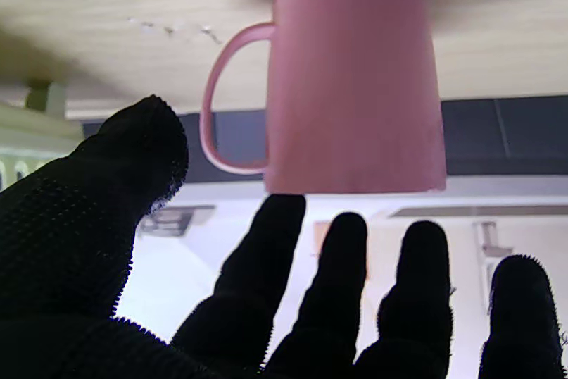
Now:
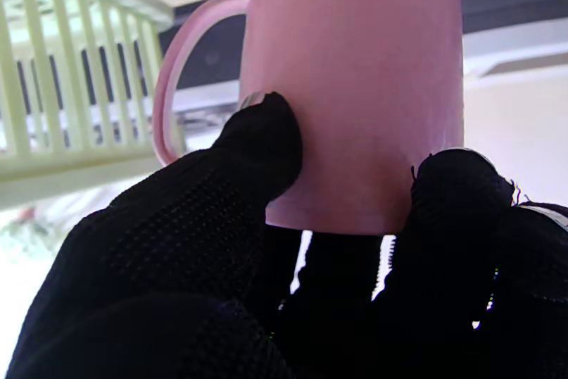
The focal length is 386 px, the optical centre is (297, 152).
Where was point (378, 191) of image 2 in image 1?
out of view
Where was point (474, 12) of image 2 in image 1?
hidden
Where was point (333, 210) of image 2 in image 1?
out of view
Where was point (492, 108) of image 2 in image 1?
[397, 247]
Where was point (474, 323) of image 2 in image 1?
out of view
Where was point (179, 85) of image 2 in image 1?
hidden
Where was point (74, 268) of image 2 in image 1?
on the gripper
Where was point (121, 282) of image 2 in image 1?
on the gripper
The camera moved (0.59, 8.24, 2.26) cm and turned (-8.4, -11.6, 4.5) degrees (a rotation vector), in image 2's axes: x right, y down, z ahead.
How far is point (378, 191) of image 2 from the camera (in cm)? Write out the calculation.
Same point in image 1: out of view, so can't triangulate
Depth ≈ 10.8 cm
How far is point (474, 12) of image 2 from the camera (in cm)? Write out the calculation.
Same point in image 1: hidden, so can't triangulate
Depth ≈ 41.9 cm
